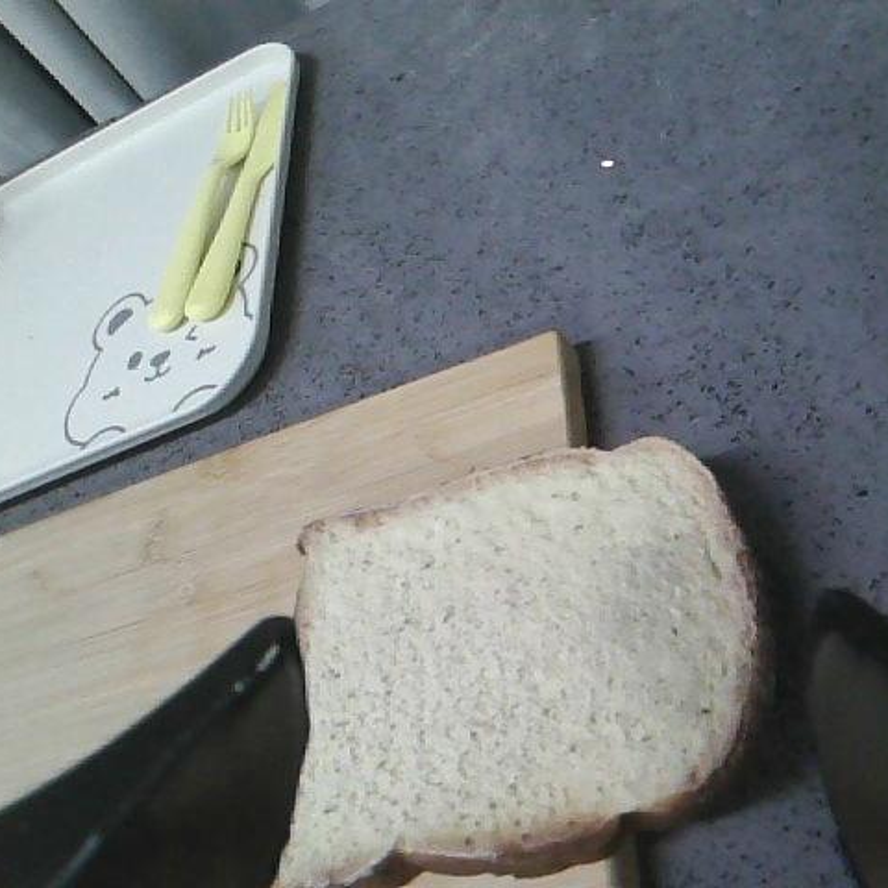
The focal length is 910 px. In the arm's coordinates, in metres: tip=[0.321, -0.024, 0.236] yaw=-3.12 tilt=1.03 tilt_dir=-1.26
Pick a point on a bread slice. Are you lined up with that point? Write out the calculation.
Bread slice: pixel (533, 642)
Going straight down, the gripper lands at: (814, 846)
Error right in the image ≈ -0.056 m
Error up in the image ≈ 0.048 m
Image right, in the arm's axes = (cos(yaw), sin(yaw)) = (cos(-3.12), sin(-3.12)) = (-1.000, -0.022)
Image up, in the arm's axes = (-sin(yaw), cos(yaw)) = (0.022, -1.000)
Move = error right * image right + error up * image up = -0.056 * (-1.000, -0.022) + 0.048 * (0.022, -1.000) = (0.057, -0.047) m
Goal = tip + move = (0.321, -0.024) + (0.057, -0.047) = (0.378, -0.071) m
Length of the move = sqrt(0.057^2 + (-0.047)^2) = 0.074 m
Lined up (within 0.02 m)? 0.074 >= 0.02, so no
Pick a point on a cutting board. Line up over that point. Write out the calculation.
Cutting board: pixel (104, 602)
Going straight down, the gripper lands at: (814, 846)
Error right in the image ≈ -0.243 m
Error up in the image ≈ 0.103 m
Image right, in the arm's axes = (cos(yaw), sin(yaw)) = (cos(-3.12), sin(-3.12)) = (-1.000, -0.022)
Image up, in the arm's axes = (-sin(yaw), cos(yaw)) = (0.022, -1.000)
Move = error right * image right + error up * image up = -0.243 * (-1.000, -0.022) + 0.103 * (0.022, -1.000) = (0.245, -0.098) m
Goal = tip + move = (0.321, -0.024) + (0.245, -0.098) = (0.566, -0.122) m
Length of the move = sqrt(0.245^2 + (-0.098)^2) = 0.264 m
Already lined up (within 0.02 m)? 0.264 >= 0.02, so no
